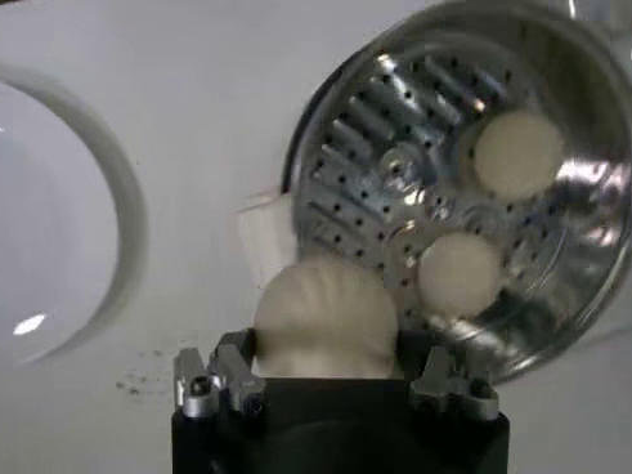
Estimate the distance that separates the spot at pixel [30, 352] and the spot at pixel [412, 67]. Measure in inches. 20.8 in
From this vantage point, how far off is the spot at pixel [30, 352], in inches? 19.4 in
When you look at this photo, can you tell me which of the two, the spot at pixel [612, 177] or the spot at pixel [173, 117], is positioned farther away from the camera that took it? The spot at pixel [173, 117]
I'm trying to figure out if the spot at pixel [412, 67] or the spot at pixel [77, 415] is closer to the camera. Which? The spot at pixel [412, 67]
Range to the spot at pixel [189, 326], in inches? 20.6 in
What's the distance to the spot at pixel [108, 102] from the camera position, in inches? 17.9 in
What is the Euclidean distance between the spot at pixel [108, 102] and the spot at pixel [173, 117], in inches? 2.7 in
